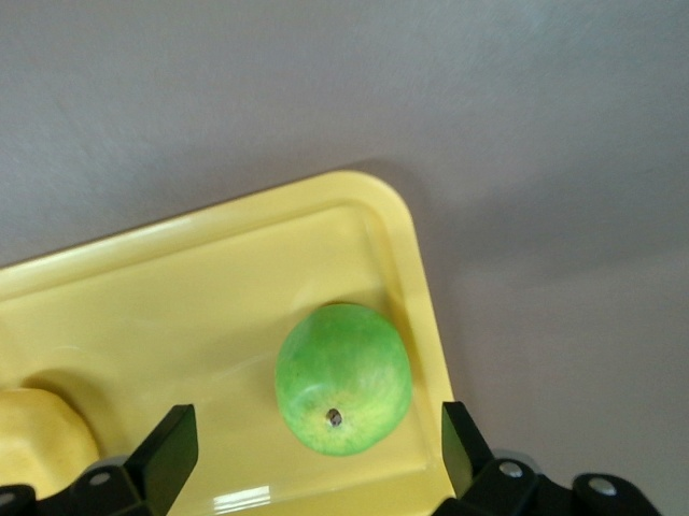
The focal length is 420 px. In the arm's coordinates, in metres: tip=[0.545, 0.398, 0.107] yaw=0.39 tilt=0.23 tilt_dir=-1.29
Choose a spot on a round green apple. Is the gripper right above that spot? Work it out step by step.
Round green apple: pixel (342, 378)
Spot straight below the gripper: (329, 325)
Error right in the picture ≈ 0.008 m
Error up in the picture ≈ -0.016 m
Picture right, in the arm's axes = (cos(yaw), sin(yaw)) = (cos(0.39), sin(0.39)) = (0.925, 0.380)
Picture up, in the arm's axes = (-sin(yaw), cos(yaw)) = (-0.380, 0.925)
Move = error right · picture right + error up · picture up = 0.008 · (0.925, 0.380) + (-0.016) · (-0.380, 0.925) = (0.013, -0.012) m
New position = tip + move = (0.545, 0.398) + (0.013, -0.012) = (0.558, 0.386) m
Length of the move = √(0.013² + (-0.012)²) = 0.018 m
Lined up (within 0.02 m)? 0.018 < 0.02, so yes
